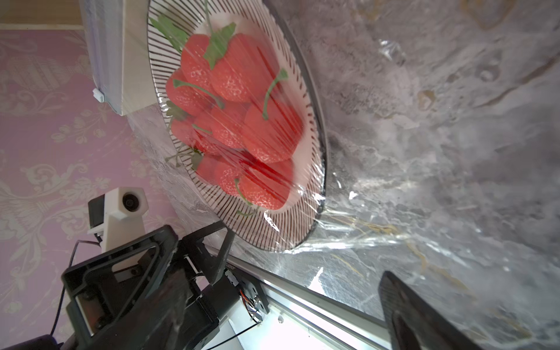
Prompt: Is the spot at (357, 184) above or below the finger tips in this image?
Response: above

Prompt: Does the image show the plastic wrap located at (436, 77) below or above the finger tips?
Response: above

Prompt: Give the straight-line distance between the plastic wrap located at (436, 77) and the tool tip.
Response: 4.4 inches

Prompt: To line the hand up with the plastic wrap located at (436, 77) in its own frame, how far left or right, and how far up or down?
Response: 2.7 inches right, then 3.3 inches up

